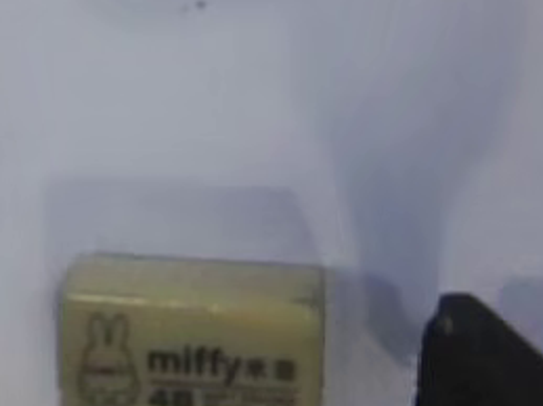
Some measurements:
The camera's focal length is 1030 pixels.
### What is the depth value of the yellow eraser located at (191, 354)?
roughly 12 cm

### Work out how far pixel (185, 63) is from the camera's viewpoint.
roughly 12 cm

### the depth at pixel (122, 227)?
roughly 13 cm

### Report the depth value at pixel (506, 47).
roughly 12 cm

